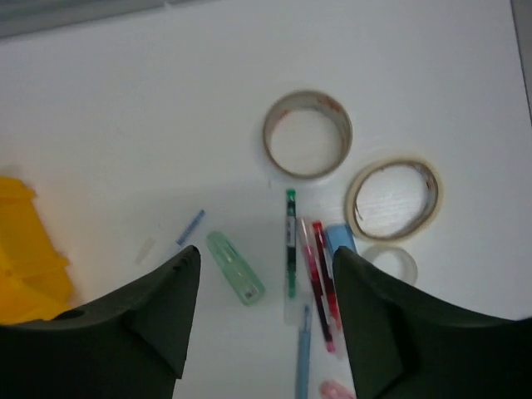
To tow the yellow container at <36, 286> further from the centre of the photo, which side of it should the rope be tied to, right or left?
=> left
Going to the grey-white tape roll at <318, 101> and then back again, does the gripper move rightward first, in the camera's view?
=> yes
